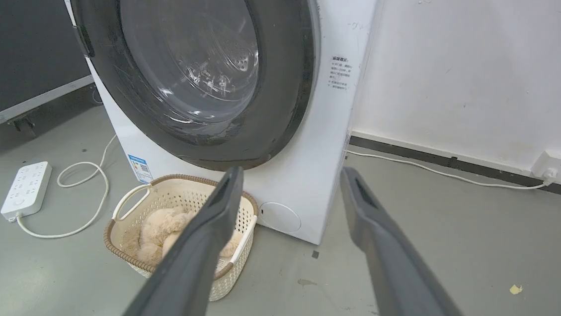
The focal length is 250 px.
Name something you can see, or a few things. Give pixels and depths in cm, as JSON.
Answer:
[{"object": "door", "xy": [286, 83], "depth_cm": 35.7}]

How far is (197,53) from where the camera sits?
0.49 metres

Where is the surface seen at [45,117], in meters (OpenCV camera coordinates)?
(-1.167, -0.200, 1.194)

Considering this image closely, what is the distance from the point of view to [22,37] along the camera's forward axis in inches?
34.70

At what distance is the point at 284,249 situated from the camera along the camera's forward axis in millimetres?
662

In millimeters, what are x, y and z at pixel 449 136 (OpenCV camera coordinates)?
(615, -80, 872)

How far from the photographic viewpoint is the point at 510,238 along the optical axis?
0.69m

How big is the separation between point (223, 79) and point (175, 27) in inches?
5.09

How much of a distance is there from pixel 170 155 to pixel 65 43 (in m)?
0.88

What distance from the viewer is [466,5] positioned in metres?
0.66

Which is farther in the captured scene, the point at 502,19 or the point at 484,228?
the point at 484,228

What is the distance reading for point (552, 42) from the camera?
24.47 inches

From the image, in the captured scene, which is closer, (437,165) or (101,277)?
(101,277)

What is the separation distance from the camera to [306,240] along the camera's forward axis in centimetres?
64.3

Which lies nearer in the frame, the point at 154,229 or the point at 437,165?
the point at 154,229

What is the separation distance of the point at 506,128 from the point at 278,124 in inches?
33.76

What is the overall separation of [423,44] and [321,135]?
578mm

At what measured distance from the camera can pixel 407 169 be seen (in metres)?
0.94
